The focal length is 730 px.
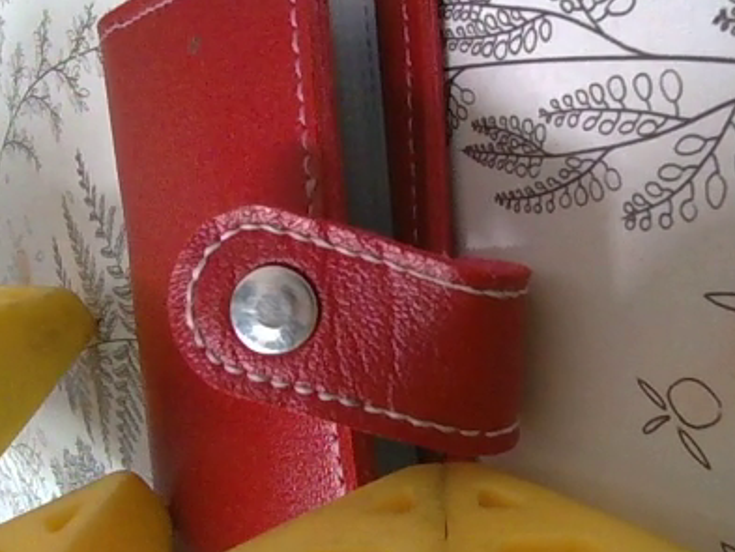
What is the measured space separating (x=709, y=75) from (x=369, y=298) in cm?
4.1

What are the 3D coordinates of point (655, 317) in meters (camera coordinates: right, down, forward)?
(0.031, 0.005, 0.078)

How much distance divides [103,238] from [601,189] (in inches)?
5.87

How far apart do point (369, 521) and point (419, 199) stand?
0.040 m

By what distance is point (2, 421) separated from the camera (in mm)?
202

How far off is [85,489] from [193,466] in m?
0.018

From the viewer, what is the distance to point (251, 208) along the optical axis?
0.256 feet

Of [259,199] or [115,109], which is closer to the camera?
[259,199]

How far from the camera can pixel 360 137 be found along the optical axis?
0.094 meters

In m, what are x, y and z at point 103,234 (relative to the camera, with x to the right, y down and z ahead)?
(-0.068, -0.011, 0.195)

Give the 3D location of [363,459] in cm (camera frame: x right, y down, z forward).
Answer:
(0.0, 2.2, 9.1)

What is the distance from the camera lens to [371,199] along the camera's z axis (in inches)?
3.78

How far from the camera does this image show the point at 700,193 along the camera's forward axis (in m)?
0.071

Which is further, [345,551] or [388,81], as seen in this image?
[388,81]

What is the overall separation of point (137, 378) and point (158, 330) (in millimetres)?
72

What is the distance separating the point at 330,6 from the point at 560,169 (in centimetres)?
3.5

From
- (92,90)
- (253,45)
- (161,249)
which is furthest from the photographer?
(92,90)

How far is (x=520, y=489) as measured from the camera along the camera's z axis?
0.269 feet

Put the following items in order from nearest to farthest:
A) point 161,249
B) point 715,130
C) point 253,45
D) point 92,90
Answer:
point 715,130 < point 253,45 < point 161,249 < point 92,90

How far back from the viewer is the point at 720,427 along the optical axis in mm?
74

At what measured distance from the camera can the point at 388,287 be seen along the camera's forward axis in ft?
0.254

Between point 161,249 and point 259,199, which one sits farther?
point 161,249

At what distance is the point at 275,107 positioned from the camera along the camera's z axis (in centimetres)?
8.9
